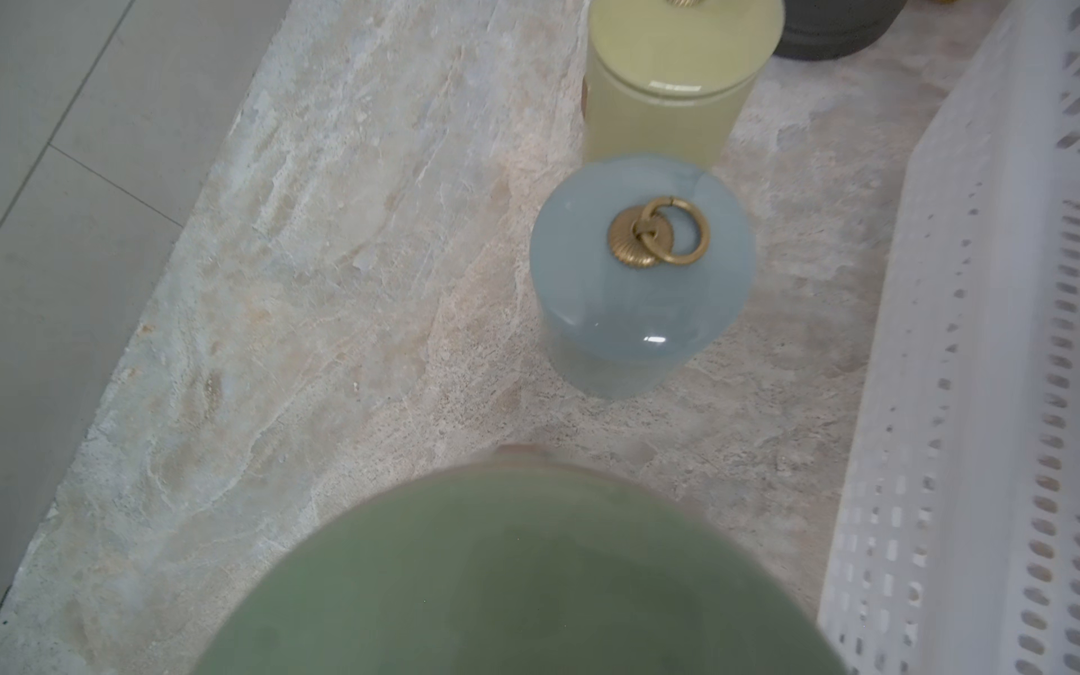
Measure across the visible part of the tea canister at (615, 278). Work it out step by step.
Real span ≈ 7.4 cm
Edge pixels: (537, 294), (754, 250)
Apparent span = √((754 - 537)² + (294 - 250)²) = 221 px
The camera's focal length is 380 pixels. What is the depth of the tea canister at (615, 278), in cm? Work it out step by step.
Distance from the camera = focal length · real span / apparent span = 380 · 7.4 / 221 = 12.7 cm
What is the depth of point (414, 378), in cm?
22.0
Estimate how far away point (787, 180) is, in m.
0.226
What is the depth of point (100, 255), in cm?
27.2
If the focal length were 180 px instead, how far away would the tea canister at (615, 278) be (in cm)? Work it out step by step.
Distance from the camera = focal length · real span / apparent span = 180 · 7.4 / 221 = 6.0 cm
